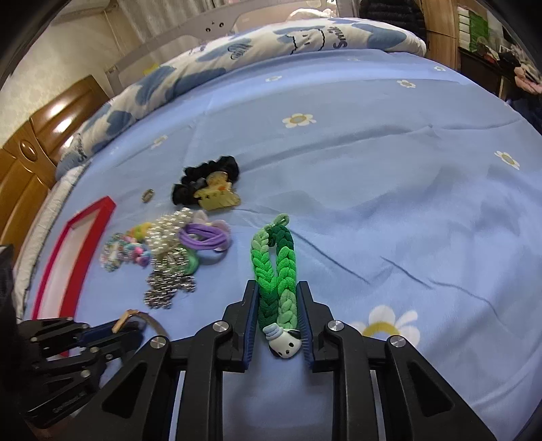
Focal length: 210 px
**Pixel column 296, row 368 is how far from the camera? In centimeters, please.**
10.5 centimeters.

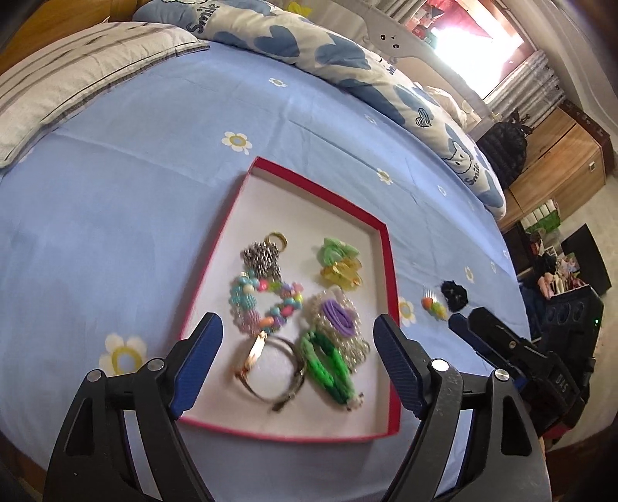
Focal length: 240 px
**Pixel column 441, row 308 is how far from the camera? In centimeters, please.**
33.7 centimeters.

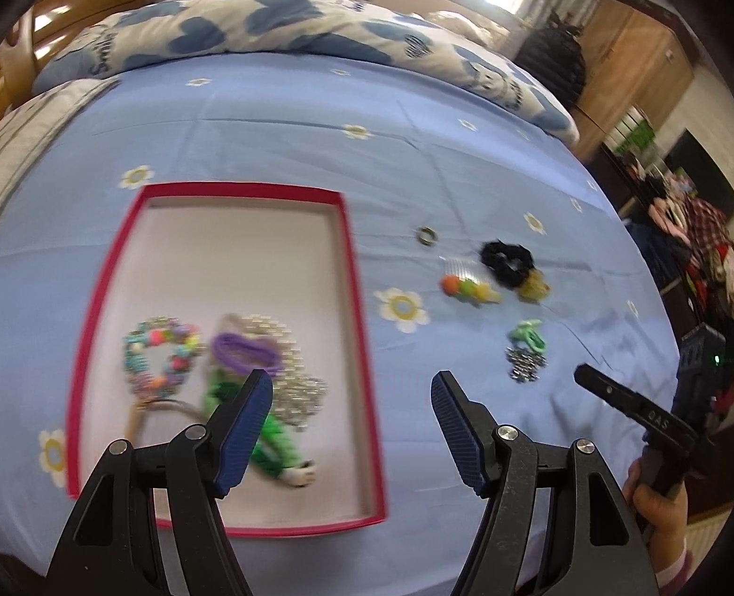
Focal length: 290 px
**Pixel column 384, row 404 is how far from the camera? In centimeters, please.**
21.0 centimeters.

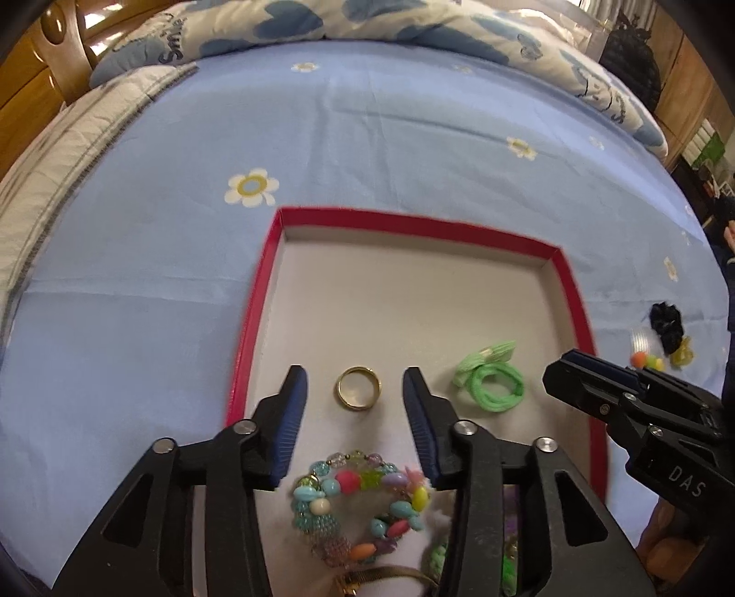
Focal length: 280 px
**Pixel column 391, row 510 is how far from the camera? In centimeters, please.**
10.9 centimeters.

